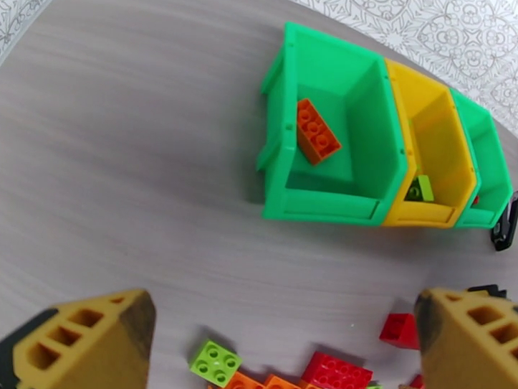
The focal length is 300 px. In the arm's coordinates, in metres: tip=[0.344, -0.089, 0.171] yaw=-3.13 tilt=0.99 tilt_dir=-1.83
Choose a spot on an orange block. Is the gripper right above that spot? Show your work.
Orange block: pixel (317, 141)
Going straight down, the gripper lands at: (206, 303)
Offset right in the picture: about 0.096 m
Offset up in the picture: about 0.160 m
Picture right, in the arm's axes = (cos(yaw), sin(yaw)) = (cos(-3.13), sin(-3.13)) = (-1.000, -0.012)
Picture up, in the arm's axes = (-sin(yaw), cos(yaw)) = (0.012, -1.000)
Move = offset right * picture right + offset up * picture up = 0.096 * (-1.000, -0.012) + 0.160 * (0.012, -1.000) = (-0.094, -0.161) m
Goal = tip + move = (0.344, -0.089) + (-0.094, -0.161) = (0.250, -0.250) m
Length of the move = sqrt((-0.094)^2 + (-0.161)^2) = 0.186 m
Lined up (within 0.02 m)? 0.186 >= 0.02, so no
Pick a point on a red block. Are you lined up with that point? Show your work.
Red block: pixel (399, 331)
Going straight down, the gripper lands at: (206, 303)
Offset right in the picture: about 0.185 m
Offset up in the picture: about -0.036 m
Picture right, in the arm's axes = (cos(yaw), sin(yaw)) = (cos(-3.13), sin(-3.13)) = (-1.000, -0.012)
Picture up, in the arm's axes = (-sin(yaw), cos(yaw)) = (0.012, -1.000)
Move = offset right * picture right + offset up * picture up = 0.185 * (-1.000, -0.012) + (-0.036) * (0.012, -1.000) = (-0.185, 0.034) m
Goal = tip + move = (0.344, -0.089) + (-0.185, 0.034) = (0.159, -0.055) m
Length of the move = sqrt((-0.185)^2 + 0.034^2) = 0.188 m
Lined up (within 0.02 m)? 0.188 >= 0.02, so no
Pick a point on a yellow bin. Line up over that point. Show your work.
Yellow bin: pixel (430, 126)
Going straight down, the gripper lands at: (206, 303)
Offset right in the picture: about 0.267 m
Offset up in the picture: about 0.214 m
Picture right, in the arm's axes = (cos(yaw), sin(yaw)) = (cos(-3.13), sin(-3.13)) = (-1.000, -0.012)
Picture up, in the arm's axes = (-sin(yaw), cos(yaw)) = (0.012, -1.000)
Move = offset right * picture right + offset up * picture up = 0.267 * (-1.000, -0.012) + 0.214 * (0.012, -1.000) = (-0.264, -0.217) m
Goal = tip + move = (0.344, -0.089) + (-0.264, -0.217) = (0.080, -0.306) m
Length of the move = sqrt((-0.264)^2 + (-0.217)^2) = 0.342 m
Lined up already (within 0.02 m)? 0.342 >= 0.02, so no
